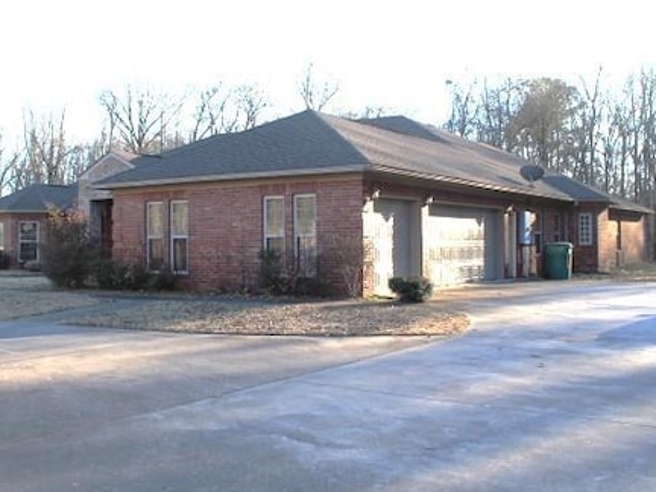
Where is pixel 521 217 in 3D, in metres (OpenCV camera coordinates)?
(6.28, -0.92, 27.17)

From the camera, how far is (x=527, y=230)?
27.7m

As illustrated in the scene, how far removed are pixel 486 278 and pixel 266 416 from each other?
18.6m

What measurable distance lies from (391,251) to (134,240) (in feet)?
22.9

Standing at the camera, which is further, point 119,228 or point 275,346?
point 119,228

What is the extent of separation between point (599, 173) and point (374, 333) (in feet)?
156

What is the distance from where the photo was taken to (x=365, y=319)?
14126 mm

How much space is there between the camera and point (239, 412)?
754cm

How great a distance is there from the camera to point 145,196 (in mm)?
21541

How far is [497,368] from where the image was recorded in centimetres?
993

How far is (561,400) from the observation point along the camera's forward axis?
8.17m

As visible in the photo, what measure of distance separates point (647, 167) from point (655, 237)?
22.0 feet

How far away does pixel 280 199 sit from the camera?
19180mm

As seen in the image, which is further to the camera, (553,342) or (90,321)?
(90,321)

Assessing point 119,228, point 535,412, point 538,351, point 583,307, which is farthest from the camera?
point 119,228

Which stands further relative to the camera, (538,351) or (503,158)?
(503,158)

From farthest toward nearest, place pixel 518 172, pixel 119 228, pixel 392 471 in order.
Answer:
pixel 518 172, pixel 119 228, pixel 392 471

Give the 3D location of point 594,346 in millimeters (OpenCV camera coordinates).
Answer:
(3665, 1389, 11634)

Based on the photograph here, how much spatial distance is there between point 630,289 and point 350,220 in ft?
28.7

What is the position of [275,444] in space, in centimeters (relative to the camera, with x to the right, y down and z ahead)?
(-41, 155, 643)

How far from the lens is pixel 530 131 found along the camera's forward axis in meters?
55.5

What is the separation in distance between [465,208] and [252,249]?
7140 millimetres

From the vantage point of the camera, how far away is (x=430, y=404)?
26.0 ft
